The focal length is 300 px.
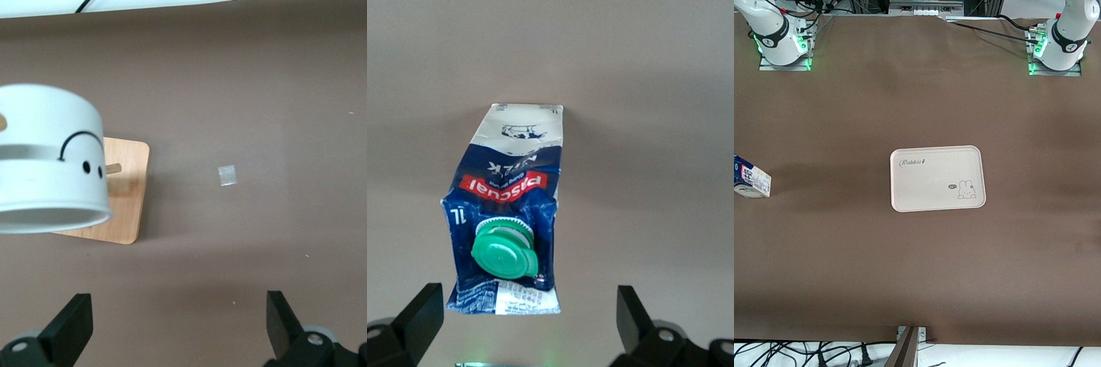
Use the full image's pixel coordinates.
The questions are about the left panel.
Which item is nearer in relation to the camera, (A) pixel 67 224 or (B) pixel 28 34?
(A) pixel 67 224

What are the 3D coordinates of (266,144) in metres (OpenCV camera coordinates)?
(0.131, -0.061, 0.460)

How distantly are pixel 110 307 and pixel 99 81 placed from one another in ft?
1.191

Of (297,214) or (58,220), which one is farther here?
(297,214)

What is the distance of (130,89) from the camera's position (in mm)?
488

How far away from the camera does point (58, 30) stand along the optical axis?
50.8cm

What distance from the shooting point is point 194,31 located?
19.09 inches

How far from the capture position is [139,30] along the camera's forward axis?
494 millimetres

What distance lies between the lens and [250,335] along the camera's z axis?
44.0cm

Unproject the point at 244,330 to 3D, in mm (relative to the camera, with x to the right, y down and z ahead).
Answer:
(92, 223, 442)

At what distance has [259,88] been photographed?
468 millimetres

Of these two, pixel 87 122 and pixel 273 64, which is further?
pixel 273 64

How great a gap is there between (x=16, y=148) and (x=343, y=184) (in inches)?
17.24

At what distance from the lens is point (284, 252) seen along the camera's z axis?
445 millimetres

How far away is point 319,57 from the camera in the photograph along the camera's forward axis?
46.2 cm

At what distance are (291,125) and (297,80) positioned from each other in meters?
0.074

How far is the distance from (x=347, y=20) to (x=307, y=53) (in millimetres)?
85
